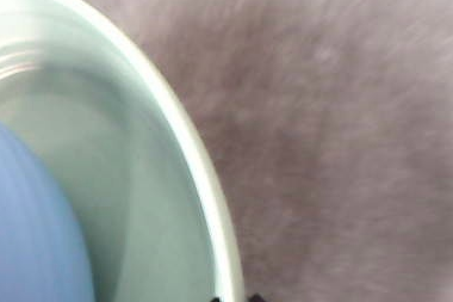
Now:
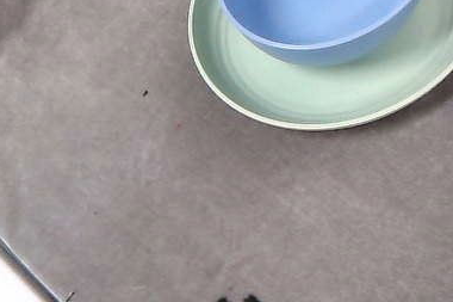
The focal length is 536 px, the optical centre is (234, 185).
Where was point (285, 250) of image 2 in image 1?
out of view
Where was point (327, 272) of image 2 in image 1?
out of view
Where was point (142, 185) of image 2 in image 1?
out of view
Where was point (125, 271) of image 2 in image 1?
out of view
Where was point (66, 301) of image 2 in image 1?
out of view
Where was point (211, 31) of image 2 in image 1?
out of view
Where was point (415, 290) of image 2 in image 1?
out of view
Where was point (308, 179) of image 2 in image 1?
out of view
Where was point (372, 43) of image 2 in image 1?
out of view
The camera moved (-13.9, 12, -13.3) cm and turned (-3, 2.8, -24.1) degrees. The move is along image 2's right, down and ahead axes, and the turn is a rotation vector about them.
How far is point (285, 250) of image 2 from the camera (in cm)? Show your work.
Match in image 1: out of view, so can't triangulate
Depth by eye ≈ 33.1 cm
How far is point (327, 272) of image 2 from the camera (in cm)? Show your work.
Match in image 1: out of view, so can't triangulate
Depth by eye ≈ 31.8 cm
